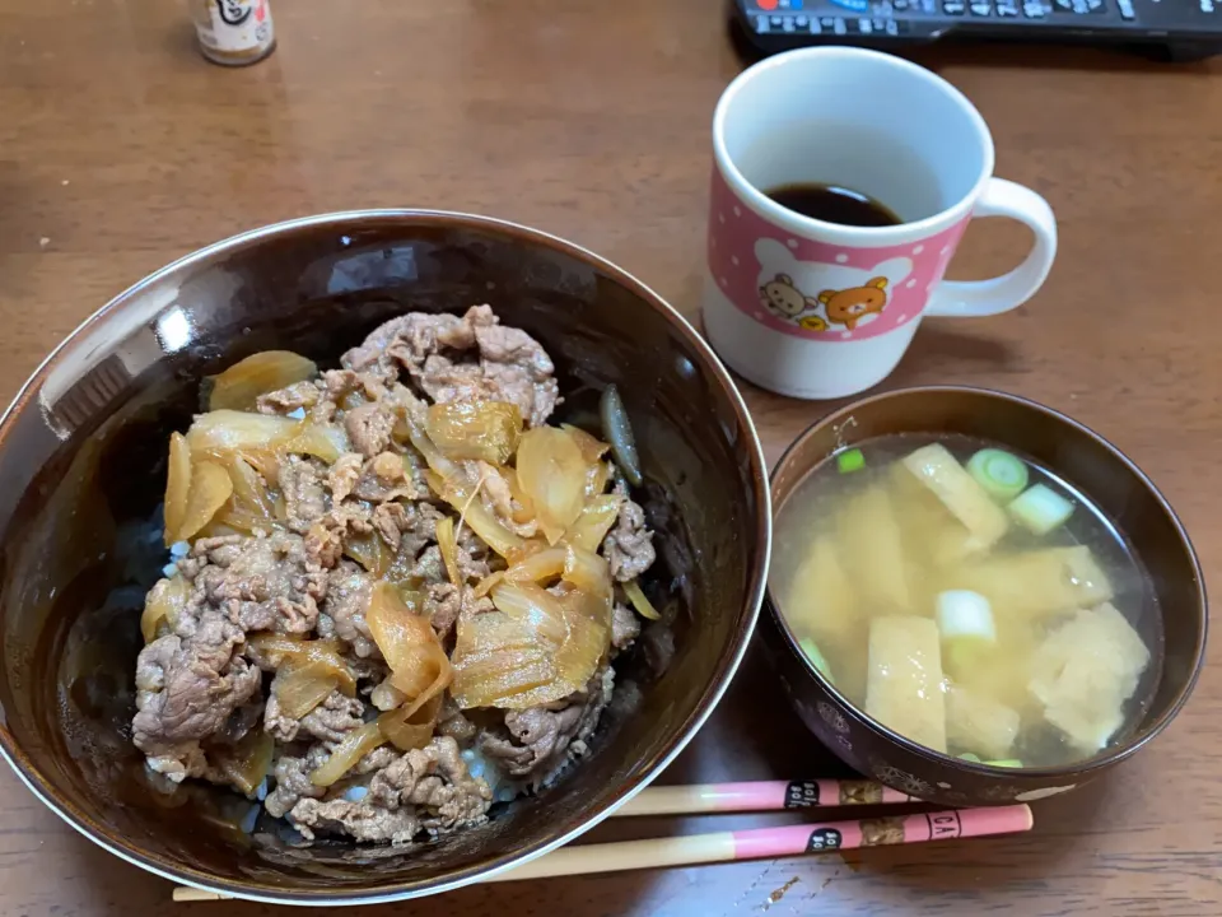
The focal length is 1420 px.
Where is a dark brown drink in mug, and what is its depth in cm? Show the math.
Position in the image: (834, 204)
Edges: (765, 191), (903, 220)
Size in pixels = √((903 − 765)² + (220 − 191)²) = 141 px
Actual size ≈ 4.0 cm
Depth = focal length × actual size ÷ size in pixels = 1420 × 4.0 ÷ 141 = 40.3 cm
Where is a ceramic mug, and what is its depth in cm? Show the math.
Position in the image: (835, 269)
Edges: (772, 389), (919, 68)
Size in pixels = √((919 − 772)² + (389 − 68)²) = 353 px
Actual size ≈ 9.5 cm
Depth = focal length × actual size ÷ size in pixels = 1420 × 9.5 ÷ 353 = 38.2 cm
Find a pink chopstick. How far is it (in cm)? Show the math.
Position in the image: (754, 843)
Edges: (175, 894), (1027, 818)
Size in pixels = √((1027 − 175)² + (894 − 818)²) = 855 px
Actual size ≈ 19.7 cm
Depth = focal length × actual size ÷ size in pixels = 1420 × 19.7 ÷ 855 = 32.7 cm
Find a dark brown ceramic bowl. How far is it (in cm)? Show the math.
Position in the image: (1081, 474)
Edges: (905, 791), (1073, 420)
Size in pixels = √((1073 − 905)² + (791 − 420)²) = 407 px
Actual size ≈ 9.9 cm
Depth = focal length × actual size ÷ size in pixels = 1420 × 9.9 ÷ 407 = 34.5 cm
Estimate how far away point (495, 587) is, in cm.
32.6
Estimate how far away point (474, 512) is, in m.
0.335
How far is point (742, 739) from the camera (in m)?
0.343
